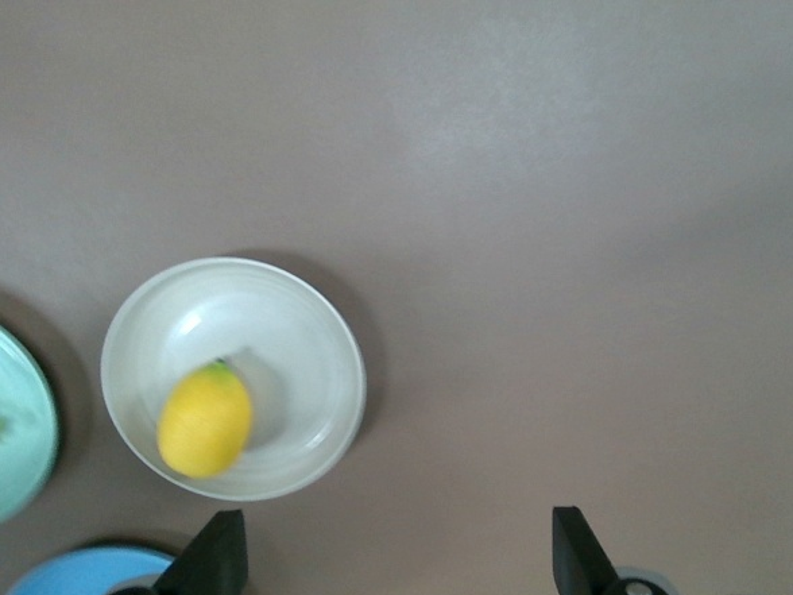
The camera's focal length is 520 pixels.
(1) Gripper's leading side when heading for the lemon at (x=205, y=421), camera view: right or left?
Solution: left
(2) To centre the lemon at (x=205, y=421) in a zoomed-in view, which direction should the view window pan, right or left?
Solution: left
